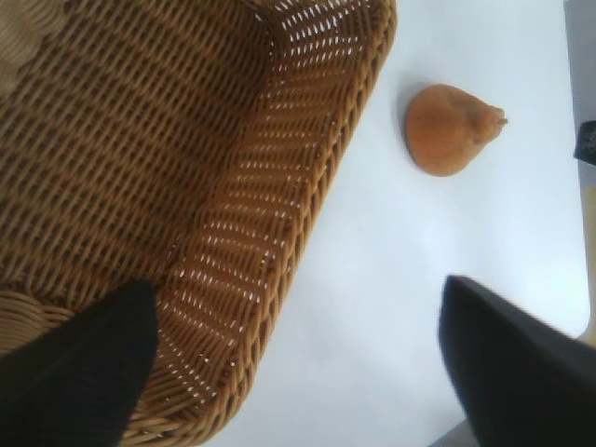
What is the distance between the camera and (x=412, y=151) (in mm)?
419

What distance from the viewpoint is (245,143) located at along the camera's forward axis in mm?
308

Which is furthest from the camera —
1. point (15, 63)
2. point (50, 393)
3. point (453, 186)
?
point (453, 186)

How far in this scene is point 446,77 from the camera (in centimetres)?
45.3

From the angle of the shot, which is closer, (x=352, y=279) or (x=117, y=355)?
(x=117, y=355)

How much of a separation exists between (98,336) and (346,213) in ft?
0.998

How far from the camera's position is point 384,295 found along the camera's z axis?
0.413 metres

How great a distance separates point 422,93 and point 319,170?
0.710 feet

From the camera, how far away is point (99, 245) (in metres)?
0.266

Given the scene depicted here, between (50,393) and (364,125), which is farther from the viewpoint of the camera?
(364,125)

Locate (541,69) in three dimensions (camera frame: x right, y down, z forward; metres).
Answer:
(0.273, -0.163, 0.557)

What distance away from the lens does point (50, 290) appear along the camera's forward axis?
0.253 m

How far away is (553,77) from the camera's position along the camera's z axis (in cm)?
57.5

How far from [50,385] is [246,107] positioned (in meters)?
0.260

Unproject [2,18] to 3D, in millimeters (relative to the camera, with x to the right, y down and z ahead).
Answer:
(-137, -88, 220)

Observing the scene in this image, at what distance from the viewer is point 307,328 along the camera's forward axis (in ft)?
1.192

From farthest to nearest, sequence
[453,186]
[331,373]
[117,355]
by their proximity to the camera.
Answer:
1. [453,186]
2. [331,373]
3. [117,355]

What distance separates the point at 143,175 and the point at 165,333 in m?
0.091

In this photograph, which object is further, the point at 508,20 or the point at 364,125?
the point at 508,20

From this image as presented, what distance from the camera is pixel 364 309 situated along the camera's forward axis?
399 mm

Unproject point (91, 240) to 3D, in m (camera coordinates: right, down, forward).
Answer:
(-0.116, 0.016, 0.264)

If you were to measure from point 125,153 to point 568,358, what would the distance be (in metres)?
0.248
